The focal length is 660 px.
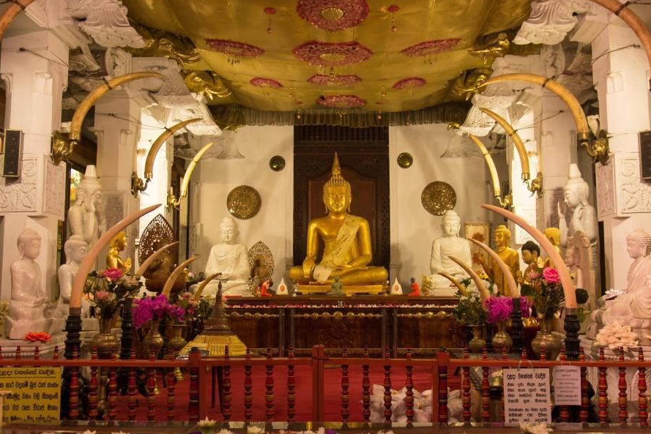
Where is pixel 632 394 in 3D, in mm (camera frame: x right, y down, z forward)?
(2099, 1212, 4477)

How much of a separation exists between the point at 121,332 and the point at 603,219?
14.2 feet

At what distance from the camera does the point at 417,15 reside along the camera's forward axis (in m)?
7.55

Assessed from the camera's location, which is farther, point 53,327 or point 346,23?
point 346,23

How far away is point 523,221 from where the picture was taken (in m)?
4.28

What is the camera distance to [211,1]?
7204 mm

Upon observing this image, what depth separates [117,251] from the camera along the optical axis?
8.28 metres

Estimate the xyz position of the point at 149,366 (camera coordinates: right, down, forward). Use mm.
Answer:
(-991, 844, 3766)

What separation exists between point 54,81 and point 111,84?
30.8 inches

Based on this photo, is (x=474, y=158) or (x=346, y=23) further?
(x=474, y=158)

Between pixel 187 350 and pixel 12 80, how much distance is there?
3.43 m

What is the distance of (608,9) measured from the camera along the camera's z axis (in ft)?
16.6

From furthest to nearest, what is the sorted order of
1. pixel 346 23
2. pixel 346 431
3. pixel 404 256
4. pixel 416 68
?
1. pixel 404 256
2. pixel 416 68
3. pixel 346 23
4. pixel 346 431

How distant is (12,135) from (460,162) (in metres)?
9.17

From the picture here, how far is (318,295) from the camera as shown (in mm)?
8845

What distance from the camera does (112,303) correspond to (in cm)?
490

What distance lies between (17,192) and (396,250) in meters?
8.22

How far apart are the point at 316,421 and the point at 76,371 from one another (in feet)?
4.78

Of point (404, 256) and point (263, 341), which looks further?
point (404, 256)

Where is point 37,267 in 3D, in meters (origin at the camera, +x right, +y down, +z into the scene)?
(-2.41, 0.42, 5.60)

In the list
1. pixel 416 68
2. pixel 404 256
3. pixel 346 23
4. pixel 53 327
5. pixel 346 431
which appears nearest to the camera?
pixel 346 431

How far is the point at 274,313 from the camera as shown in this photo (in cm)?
832

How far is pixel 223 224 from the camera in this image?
1149 centimetres
